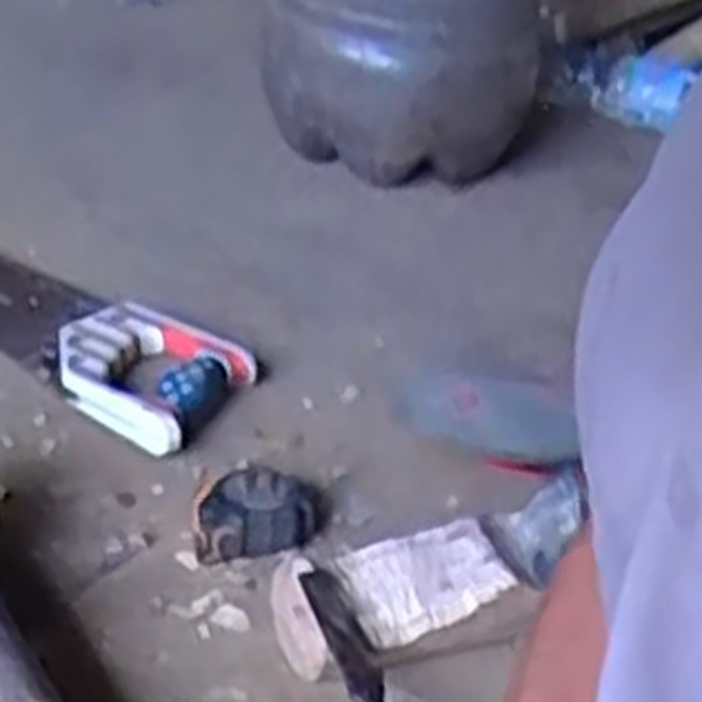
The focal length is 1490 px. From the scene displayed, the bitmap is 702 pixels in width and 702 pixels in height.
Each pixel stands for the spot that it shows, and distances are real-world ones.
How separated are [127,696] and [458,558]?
185 mm

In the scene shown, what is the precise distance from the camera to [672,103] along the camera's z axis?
1328mm

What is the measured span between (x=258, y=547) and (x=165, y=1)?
2.778ft

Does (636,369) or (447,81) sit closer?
(636,369)

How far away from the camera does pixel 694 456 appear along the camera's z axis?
0.619 feet

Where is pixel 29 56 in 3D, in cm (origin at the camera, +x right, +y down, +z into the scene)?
(-28.2, -25.8, 134.5)

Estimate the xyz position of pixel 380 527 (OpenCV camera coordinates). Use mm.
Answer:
(18, 103, 869)

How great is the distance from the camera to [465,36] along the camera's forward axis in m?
1.14

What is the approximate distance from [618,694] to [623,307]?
5.4cm

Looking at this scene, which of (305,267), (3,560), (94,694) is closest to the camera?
(94,694)

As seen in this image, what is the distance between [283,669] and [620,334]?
0.59 metres

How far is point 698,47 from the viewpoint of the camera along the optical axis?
1.35 metres

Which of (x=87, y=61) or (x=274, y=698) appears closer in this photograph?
(x=274, y=698)

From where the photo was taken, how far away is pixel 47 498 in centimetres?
87.2

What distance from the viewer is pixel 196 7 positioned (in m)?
1.52

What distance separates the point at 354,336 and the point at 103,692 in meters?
0.36

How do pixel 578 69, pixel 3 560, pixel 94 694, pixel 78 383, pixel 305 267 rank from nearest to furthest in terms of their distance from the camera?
pixel 94 694
pixel 3 560
pixel 78 383
pixel 305 267
pixel 578 69

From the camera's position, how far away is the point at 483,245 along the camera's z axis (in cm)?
115.6

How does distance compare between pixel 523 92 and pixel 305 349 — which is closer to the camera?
pixel 305 349

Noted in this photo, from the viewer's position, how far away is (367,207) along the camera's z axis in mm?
1207

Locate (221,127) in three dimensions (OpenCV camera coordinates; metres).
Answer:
(-0.111, -0.191, 1.299)

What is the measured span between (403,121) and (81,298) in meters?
0.30

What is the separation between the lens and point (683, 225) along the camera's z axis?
19.5 centimetres
